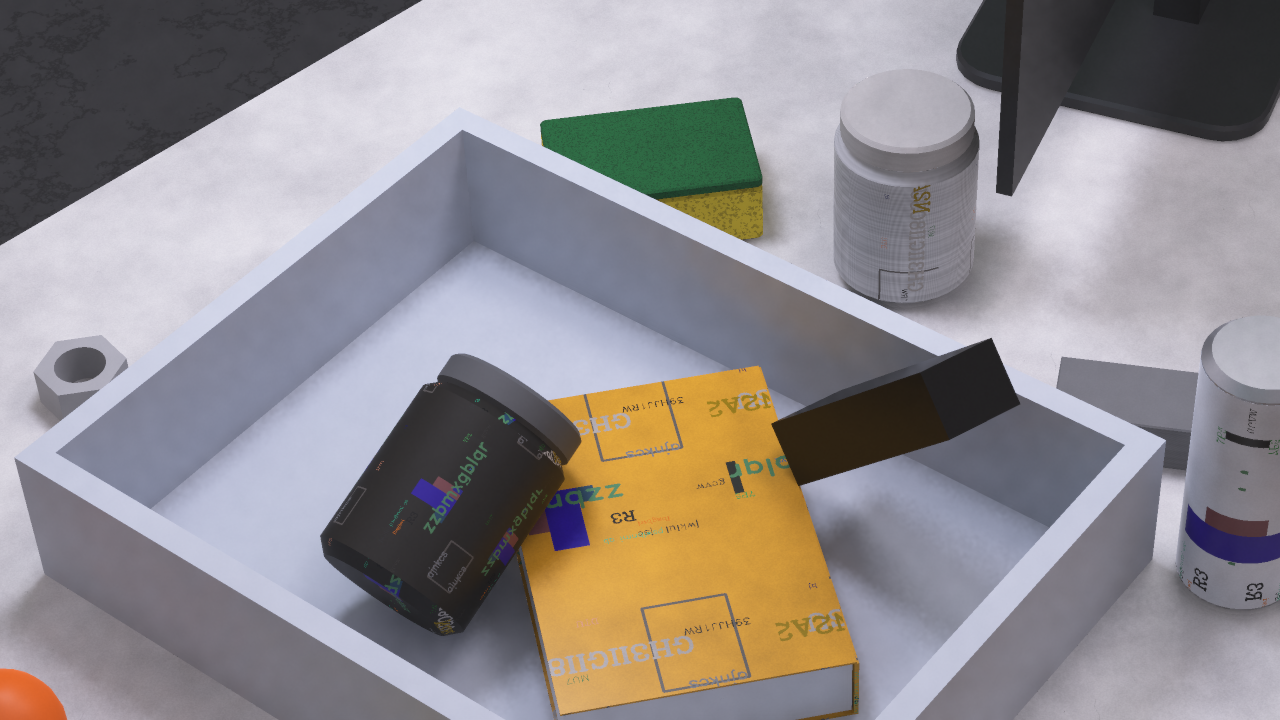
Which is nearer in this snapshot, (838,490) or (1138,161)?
(838,490)

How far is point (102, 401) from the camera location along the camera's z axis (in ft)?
4.32

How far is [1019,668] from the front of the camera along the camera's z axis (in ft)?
4.07

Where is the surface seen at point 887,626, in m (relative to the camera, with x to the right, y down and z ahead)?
(0.108, 0.117, 1.298)

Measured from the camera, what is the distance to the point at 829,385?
54.34 inches

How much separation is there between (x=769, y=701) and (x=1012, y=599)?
0.12 metres

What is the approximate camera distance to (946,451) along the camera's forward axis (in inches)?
53.28

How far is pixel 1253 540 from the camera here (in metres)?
1.26

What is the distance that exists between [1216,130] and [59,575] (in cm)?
63.0

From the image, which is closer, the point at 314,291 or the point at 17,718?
the point at 17,718

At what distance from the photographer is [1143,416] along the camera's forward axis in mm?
1355

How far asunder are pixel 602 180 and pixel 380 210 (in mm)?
107

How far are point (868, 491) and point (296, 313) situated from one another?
0.926ft

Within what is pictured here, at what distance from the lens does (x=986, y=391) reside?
123.4 centimetres

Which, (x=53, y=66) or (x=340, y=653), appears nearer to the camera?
(x=340, y=653)

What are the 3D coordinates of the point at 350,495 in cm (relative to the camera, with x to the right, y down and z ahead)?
(-12.5, 5.8, 127.7)

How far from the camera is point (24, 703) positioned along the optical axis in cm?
122.1
